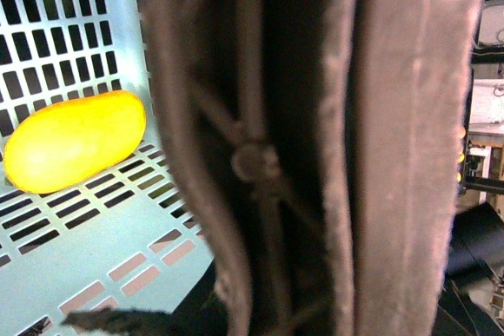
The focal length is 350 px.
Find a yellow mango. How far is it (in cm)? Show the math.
Pixel: (73, 141)
Edge pixels: (58, 102), (90, 177)
Size in pixels = sqrt((90 - 58)^2 + (177 - 102)^2) = 82 px
Real size: about 6.4 cm
Depth = focal length * real size / size in pixels = 350 * 6.4 / 82 = 27.3 cm
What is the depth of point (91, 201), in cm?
26.5
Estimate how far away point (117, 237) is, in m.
0.241
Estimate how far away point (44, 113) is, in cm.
25.9
